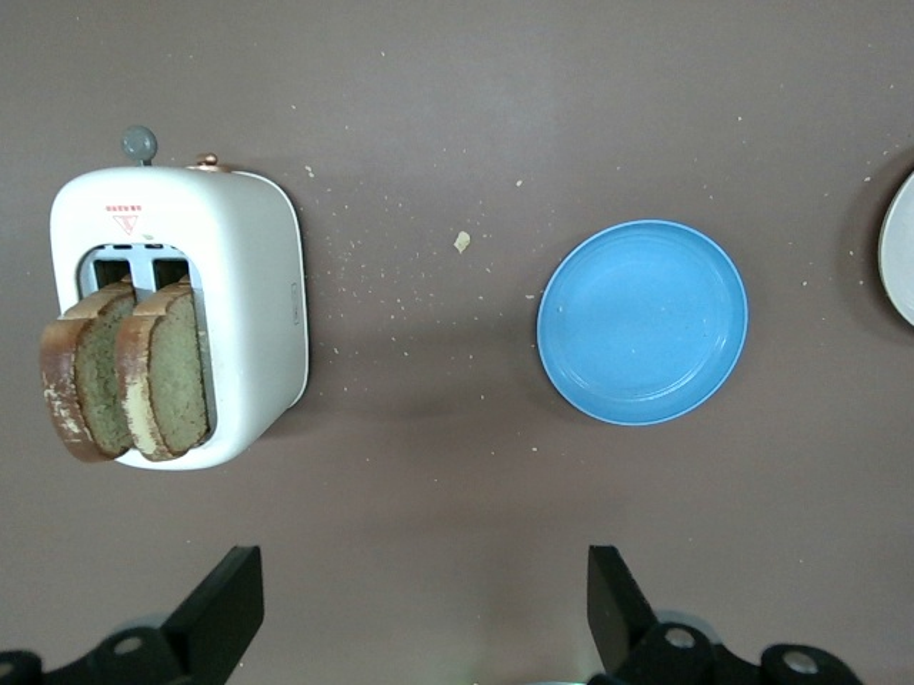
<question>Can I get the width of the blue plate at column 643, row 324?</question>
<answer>19.7 centimeters</answer>
